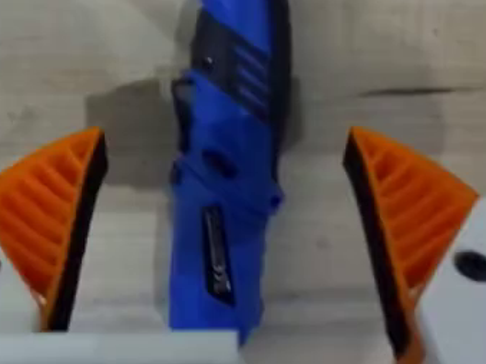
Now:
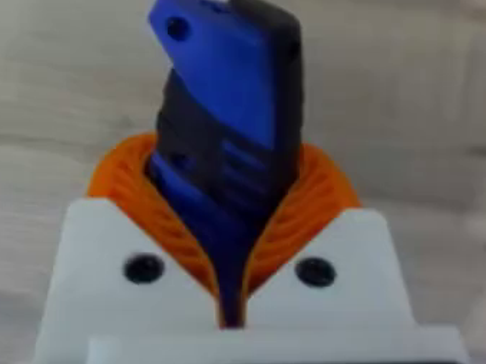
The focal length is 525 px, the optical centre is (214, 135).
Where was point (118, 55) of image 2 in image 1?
[13, 46]
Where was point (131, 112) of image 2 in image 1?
[34, 104]
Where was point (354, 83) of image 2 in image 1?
hidden
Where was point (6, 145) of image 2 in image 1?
out of view
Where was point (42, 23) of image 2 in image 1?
out of view
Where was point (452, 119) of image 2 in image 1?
[341, 68]
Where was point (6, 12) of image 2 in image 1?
out of view
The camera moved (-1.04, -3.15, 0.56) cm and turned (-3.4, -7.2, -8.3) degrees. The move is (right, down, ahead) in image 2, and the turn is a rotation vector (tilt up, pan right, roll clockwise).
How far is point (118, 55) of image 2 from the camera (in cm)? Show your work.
In image 1: (13, 46)
Lens distortion: small
With the camera's turn undone = (13, 46) rotated by (3.4, 7.2, 8.3) degrees = (100, -5)
Shift in y = -5 - 55 = -60 px
Pixels from centre = -5 - 135 = -140 px
Depth = (focal length × move down - pixels from centre × move ahead) / shift = (525 × (-3.15) - (-140) × 0.56) / (-60) = (-1653.75 - (-78.4)) / (-60) = -1575.35 / (-60) = 26.3 cm
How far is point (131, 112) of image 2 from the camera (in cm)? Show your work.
In image 1: (34, 104)
Lens distortion: small
With the camera's turn undone = (34, 104) rotated by (3.4, 7.2, 8.3) degrees = (112, 54)
Shift in y = 54 - 112 = -58 px
Pixels from centre = 54 - 135 = -81 px
Depth = (focal length × move down - pixels from centre × move ahead) / shift = (525 × (-3.15) - (-81) × 0.56) / (-58) = (-1653.75 - (-45.36)) / (-58) = -1608.39 / (-58) = 27.7 cm
